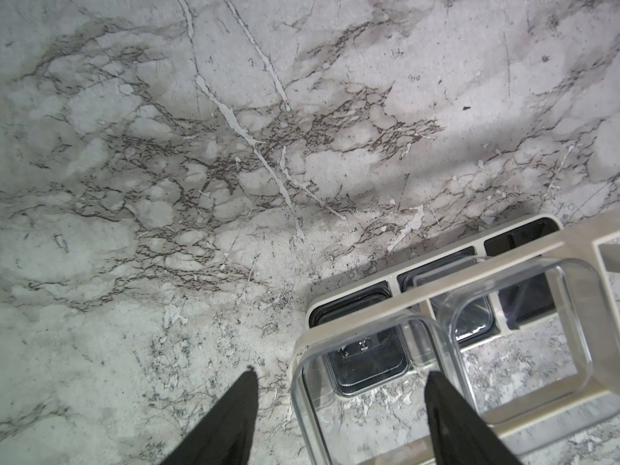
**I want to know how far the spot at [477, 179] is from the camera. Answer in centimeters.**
about 21.5 centimeters

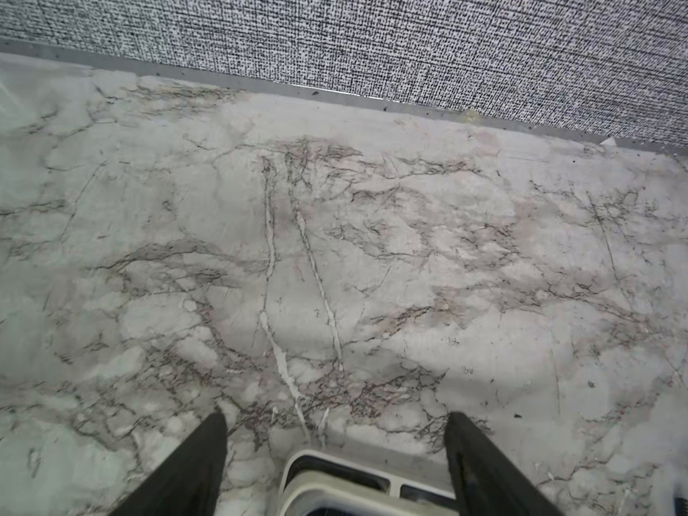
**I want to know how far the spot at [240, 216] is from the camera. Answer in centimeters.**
about 26.7 centimeters

